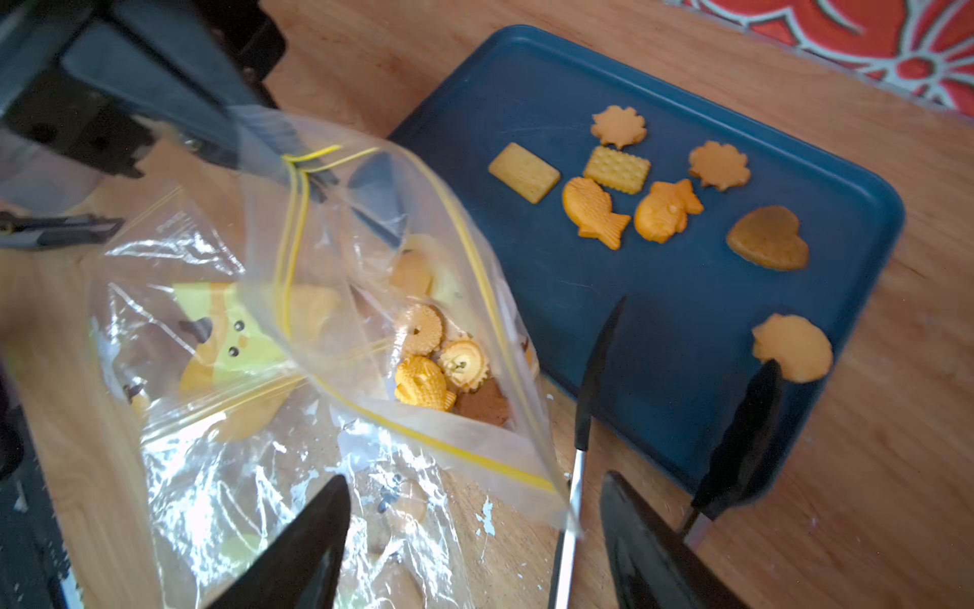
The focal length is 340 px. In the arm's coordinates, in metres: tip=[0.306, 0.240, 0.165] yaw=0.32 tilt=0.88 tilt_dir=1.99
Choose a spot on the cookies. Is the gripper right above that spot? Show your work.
Cookies: pixel (593, 210)
Going straight down, the gripper lands at: (503, 472)
Error right in the picture ≈ 0.075 m
Error up in the picture ≈ 0.175 m
Picture right, in the arm's axes = (cos(yaw), sin(yaw)) = (cos(0.32), sin(0.32)) = (0.949, 0.315)
Picture up, in the arm's axes = (-sin(yaw), cos(yaw)) = (-0.315, 0.949)
Move = error right × picture right + error up × picture up = 0.075 × (0.949, 0.315) + 0.175 × (-0.315, 0.949) = (0.016, 0.190) m
Goal = tip + move = (0.306, 0.240) + (0.016, 0.190) = (0.322, 0.430) m
Distance to move = √(0.016² + 0.190²) = 0.191 m
Lined up (within 0.02 m)? 0.191 ≥ 0.02, so no
